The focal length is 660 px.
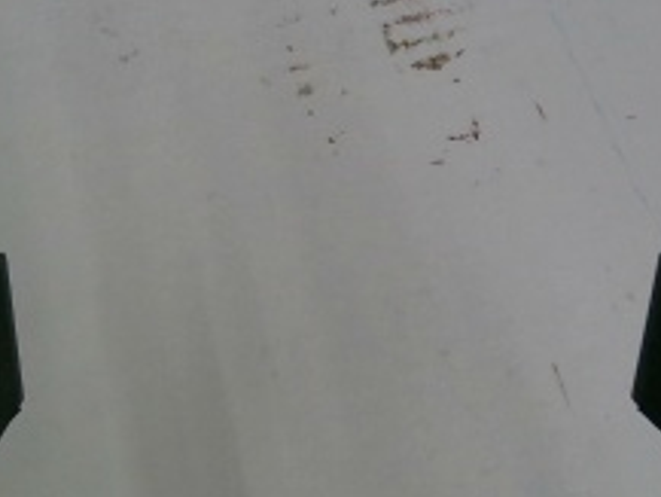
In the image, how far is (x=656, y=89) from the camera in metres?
0.288

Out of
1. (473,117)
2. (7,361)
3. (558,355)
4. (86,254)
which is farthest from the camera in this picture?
(473,117)

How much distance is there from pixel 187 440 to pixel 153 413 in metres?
0.014

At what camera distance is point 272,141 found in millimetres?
244

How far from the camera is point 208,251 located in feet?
0.742

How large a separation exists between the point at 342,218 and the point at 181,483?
0.105 metres

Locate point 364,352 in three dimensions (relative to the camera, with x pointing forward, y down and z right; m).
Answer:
(0.227, 0.035, 0.011)

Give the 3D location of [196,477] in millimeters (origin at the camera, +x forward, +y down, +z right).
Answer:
(203, 71, -42)

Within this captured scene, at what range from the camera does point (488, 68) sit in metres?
0.274

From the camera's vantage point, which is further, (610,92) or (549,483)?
(610,92)

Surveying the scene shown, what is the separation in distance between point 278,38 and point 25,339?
0.146 m

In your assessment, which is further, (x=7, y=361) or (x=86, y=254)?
(x=86, y=254)

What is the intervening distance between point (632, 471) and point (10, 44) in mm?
267

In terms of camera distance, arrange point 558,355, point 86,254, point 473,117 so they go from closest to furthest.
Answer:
point 86,254
point 558,355
point 473,117

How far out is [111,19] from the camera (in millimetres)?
245

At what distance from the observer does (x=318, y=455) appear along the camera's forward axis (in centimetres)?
21.3

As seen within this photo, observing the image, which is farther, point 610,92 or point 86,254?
point 610,92

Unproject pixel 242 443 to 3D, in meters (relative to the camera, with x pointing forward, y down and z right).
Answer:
(0.209, 0.062, -0.028)

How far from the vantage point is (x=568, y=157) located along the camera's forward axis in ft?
0.881

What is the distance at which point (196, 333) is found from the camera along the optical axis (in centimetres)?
21.6

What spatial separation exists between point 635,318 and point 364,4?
159 mm

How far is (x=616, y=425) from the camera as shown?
0.238 metres

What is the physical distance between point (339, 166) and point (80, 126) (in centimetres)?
9.5
